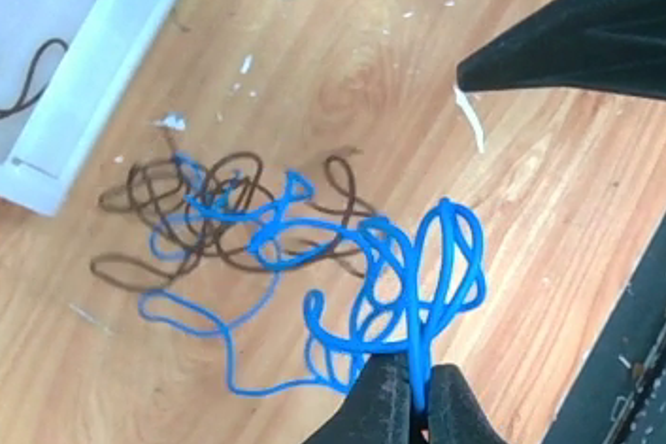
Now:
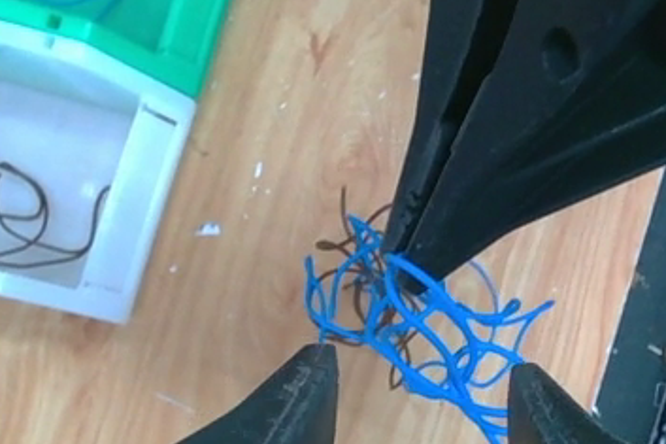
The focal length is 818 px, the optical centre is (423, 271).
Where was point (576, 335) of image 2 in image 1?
[556, 333]
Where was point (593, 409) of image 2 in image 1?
[556, 414]
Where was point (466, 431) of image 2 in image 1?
hidden
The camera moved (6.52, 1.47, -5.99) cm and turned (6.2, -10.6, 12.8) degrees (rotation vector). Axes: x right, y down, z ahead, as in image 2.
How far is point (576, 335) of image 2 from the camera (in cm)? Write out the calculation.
Match in image 1: (556, 333)
Lens distortion: small
Without the rotation = (556, 333) rotated by (-6.2, 10.6, -12.8) degrees = (741, 377)
Parallax in x = 741 - 576 = 165 px
Pixels from centre = 741 - 423 = 318 px
Depth = (focal length * move right - pixels from centre * move ahead) / parallax = (818 * 6.52 - 318 * (-5.99)) / 165 = (5333.36 - (-1904.82)) / 165 = 7238.18 / 165 = 43.9 cm
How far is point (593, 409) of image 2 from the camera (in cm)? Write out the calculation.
Match in image 1: (556, 414)
Lens distortion: small
Without the rotation = (556, 414) rotated by (-6.2, 10.6, -12.8) degrees = (764, 463)
Parallax in x = 764 - 593 = 171 px
Pixels from centre = 764 - 423 = 341 px
Depth = (focal length * move right - pixels from centre * move ahead) / parallax = (818 * 6.52 - 341 * (-5.99)) / 171 = (5333.36 - (-2042.59)) / 171 = 7375.95 / 171 = 43.1 cm
